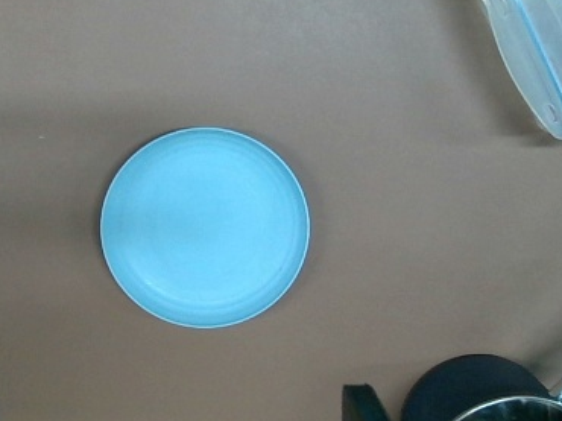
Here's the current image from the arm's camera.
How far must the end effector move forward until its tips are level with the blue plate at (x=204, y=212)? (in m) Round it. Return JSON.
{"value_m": 0.41}
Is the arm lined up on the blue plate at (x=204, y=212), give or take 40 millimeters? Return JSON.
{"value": true}
